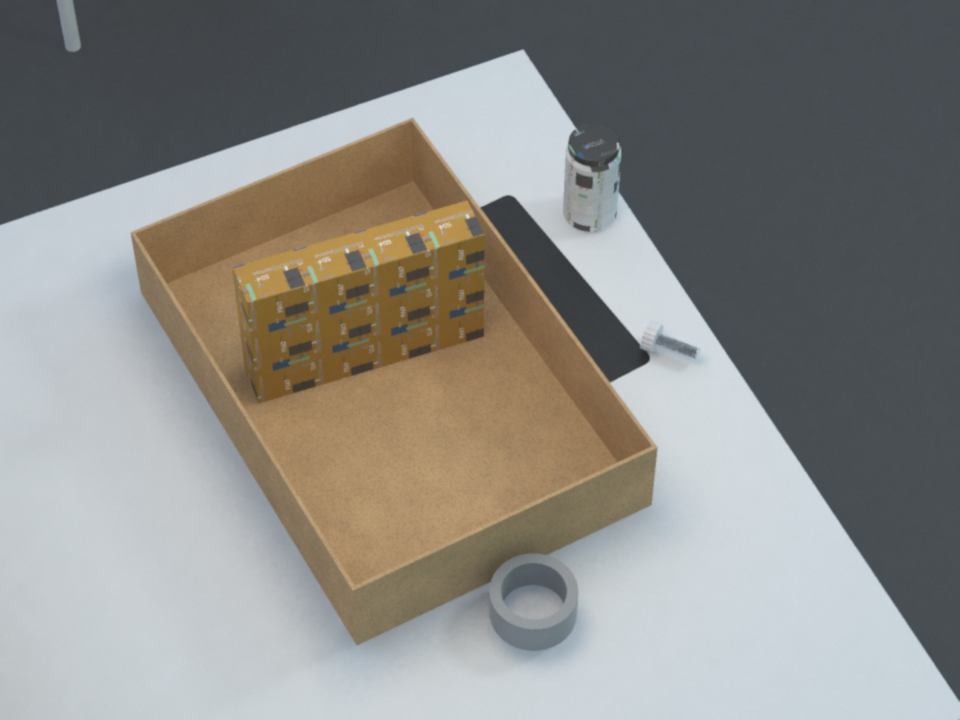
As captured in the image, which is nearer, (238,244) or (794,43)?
(238,244)

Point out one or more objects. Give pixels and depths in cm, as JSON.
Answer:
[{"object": "box", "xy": [361, 301], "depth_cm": 291.1}, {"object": "bolt", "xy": [658, 338], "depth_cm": 303.0}]

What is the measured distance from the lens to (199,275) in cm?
311.8

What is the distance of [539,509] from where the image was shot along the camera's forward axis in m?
2.774

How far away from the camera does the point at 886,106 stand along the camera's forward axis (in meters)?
4.384

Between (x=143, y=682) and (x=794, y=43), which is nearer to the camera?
(x=143, y=682)

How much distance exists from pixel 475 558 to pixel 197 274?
599mm

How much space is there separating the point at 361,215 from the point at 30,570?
0.665 metres

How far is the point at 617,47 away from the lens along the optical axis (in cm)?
447.4

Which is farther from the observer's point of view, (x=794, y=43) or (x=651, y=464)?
(x=794, y=43)

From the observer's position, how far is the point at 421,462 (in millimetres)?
2940

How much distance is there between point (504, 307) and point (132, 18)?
1.684 metres

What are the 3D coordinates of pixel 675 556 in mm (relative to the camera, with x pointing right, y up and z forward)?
(232, -233, 2862)

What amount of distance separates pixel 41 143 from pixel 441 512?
1.707m

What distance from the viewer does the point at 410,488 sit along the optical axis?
114.83 inches

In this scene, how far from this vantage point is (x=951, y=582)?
3767 mm

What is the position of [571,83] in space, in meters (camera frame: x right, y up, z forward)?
(0.167, 0.506, 4.417)

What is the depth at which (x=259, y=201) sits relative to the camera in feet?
10.124
